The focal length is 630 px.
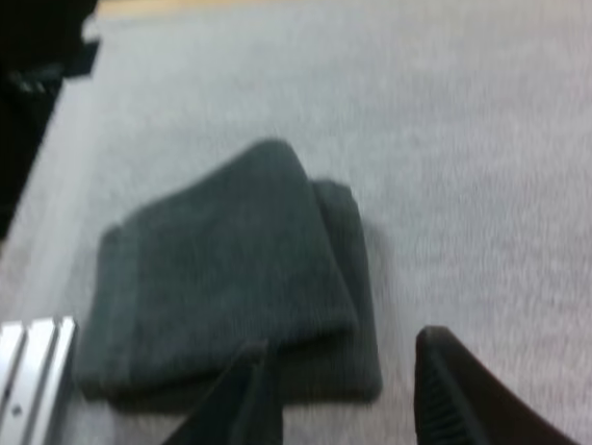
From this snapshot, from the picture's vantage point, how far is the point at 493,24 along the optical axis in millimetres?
581

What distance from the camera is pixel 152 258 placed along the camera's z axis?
14.03 inches

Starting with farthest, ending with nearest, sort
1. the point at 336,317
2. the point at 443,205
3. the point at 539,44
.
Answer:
1. the point at 539,44
2. the point at 443,205
3. the point at 336,317

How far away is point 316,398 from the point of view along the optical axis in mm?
329

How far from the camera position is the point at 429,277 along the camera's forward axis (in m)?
0.38

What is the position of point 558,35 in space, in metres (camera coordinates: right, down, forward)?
(0.229, -0.162, 0.554)

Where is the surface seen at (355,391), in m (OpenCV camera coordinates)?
(0.030, 0.086, 0.323)

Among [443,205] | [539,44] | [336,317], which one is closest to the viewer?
[336,317]

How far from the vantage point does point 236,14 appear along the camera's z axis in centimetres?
65.2

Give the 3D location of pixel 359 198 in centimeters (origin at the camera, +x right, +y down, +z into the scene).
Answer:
(4.4, -1.7, 43.7)

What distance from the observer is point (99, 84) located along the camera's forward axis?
0.59m

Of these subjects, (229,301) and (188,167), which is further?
(188,167)

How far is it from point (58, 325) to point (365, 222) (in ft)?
0.66

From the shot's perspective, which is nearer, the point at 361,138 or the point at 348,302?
the point at 348,302

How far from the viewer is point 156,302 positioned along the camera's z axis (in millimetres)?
335

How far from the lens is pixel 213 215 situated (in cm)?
37.1

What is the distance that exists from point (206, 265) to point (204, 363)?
60 millimetres

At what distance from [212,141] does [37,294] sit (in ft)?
0.58

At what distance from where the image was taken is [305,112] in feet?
1.70

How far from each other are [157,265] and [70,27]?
435mm

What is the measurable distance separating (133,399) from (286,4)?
0.45 metres

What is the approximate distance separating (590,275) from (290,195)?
18.0cm

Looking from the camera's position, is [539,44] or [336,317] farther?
[539,44]
